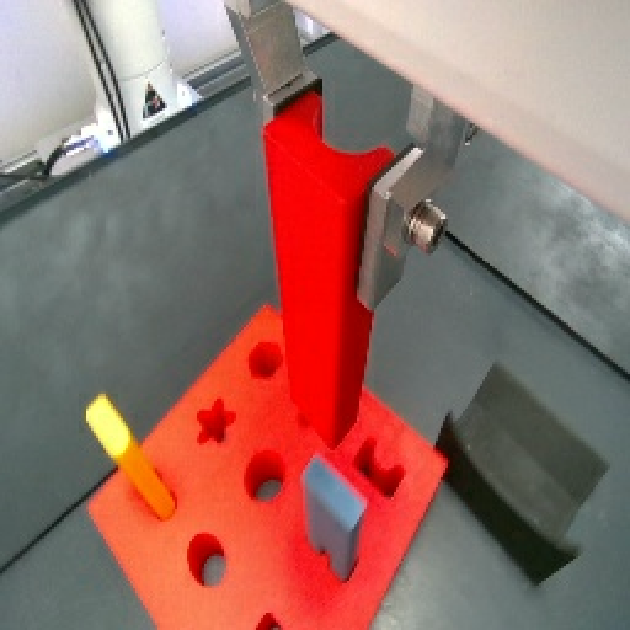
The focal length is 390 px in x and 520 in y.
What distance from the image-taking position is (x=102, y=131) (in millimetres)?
564

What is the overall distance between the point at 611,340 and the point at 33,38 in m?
0.976

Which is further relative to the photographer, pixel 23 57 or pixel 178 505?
pixel 23 57

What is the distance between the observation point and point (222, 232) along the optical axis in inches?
17.54

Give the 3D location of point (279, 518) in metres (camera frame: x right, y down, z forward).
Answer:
(-0.024, 0.128, 0.328)

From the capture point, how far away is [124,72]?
1.656 feet

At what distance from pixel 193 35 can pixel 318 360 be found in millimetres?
900

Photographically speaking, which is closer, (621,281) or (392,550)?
(392,550)

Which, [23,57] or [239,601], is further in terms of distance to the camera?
[23,57]

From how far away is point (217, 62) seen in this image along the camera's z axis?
2.914ft

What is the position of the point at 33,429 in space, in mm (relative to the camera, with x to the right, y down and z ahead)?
(-263, 80, 365)

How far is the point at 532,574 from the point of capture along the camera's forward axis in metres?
0.335

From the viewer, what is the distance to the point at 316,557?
31.3cm

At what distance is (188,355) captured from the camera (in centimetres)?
43.5

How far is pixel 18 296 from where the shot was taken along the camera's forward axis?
0.357 meters

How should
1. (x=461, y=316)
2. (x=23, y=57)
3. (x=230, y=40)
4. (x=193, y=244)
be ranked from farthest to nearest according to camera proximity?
1. (x=230, y=40)
2. (x=23, y=57)
3. (x=461, y=316)
4. (x=193, y=244)

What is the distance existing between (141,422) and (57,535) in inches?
4.27

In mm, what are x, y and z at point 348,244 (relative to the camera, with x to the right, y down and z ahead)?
(13, -17, 123)

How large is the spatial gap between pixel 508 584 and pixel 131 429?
1.258 ft

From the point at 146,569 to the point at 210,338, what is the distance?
19.2 centimetres

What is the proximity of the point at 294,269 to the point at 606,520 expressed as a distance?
1.281 feet

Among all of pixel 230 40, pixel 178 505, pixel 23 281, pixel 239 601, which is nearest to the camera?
pixel 239 601

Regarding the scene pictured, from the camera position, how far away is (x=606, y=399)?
0.425 meters
